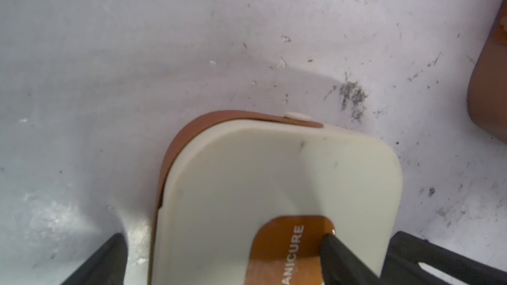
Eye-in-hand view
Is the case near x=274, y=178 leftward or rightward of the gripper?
right
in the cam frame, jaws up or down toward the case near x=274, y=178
up
